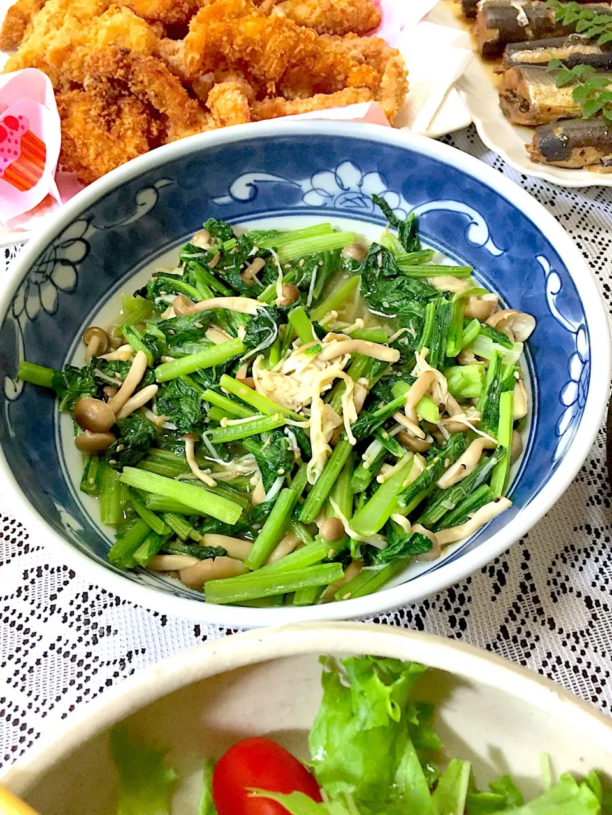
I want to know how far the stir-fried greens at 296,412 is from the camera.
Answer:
~34.9cm
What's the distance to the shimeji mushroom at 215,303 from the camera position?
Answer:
~37.8cm
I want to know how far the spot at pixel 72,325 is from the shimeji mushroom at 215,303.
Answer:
~6.1cm
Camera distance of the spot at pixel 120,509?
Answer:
~33.9cm
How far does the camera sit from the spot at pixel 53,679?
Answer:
~32.7cm
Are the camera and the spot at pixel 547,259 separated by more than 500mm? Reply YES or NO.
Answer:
NO
